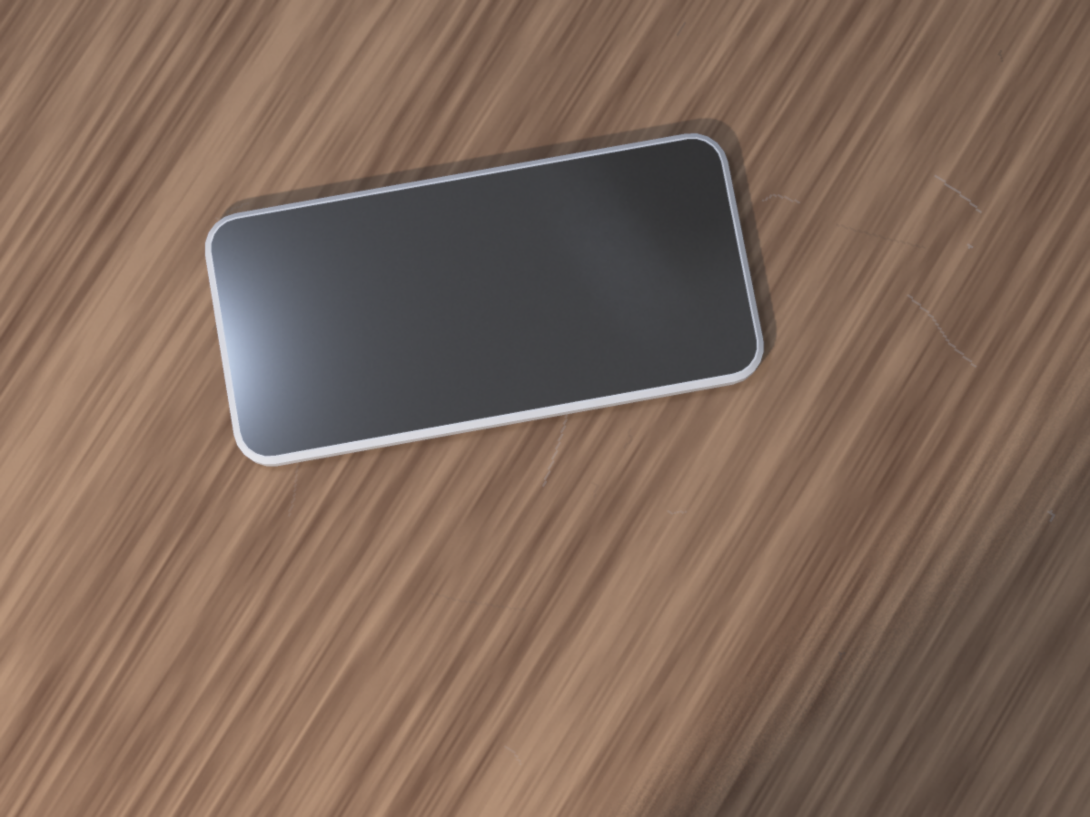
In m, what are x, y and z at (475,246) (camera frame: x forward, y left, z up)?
(0.583, 0.019, 0.045)

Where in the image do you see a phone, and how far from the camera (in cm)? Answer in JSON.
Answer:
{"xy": [482, 300], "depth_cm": 58.1}

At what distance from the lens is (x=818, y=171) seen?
594mm

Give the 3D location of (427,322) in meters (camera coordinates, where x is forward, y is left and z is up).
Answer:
(0.580, 0.032, 0.024)

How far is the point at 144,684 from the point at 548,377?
138mm

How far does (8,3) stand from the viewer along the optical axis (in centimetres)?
60.3

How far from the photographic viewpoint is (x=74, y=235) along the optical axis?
1.944ft

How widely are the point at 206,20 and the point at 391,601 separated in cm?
17.4

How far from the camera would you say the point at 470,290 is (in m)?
0.581

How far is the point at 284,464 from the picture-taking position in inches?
22.85

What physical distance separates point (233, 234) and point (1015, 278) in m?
0.218

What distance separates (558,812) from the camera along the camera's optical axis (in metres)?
0.568

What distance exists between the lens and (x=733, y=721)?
57.1cm

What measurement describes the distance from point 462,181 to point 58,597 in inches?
6.29

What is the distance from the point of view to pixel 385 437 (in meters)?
0.575
